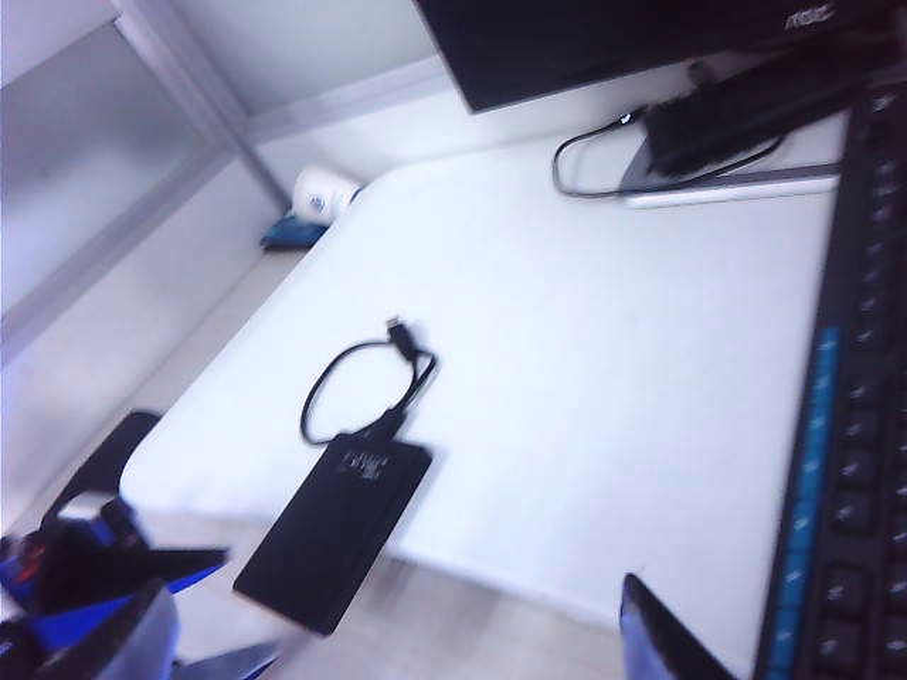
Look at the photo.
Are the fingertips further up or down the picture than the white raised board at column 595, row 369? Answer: down
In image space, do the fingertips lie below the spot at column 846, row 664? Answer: no
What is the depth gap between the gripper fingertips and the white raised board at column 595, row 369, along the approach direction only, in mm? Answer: 261 millimetres
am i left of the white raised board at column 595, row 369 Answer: yes
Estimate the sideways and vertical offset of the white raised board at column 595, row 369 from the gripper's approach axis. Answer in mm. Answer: right 85 millimetres / down 137 millimetres
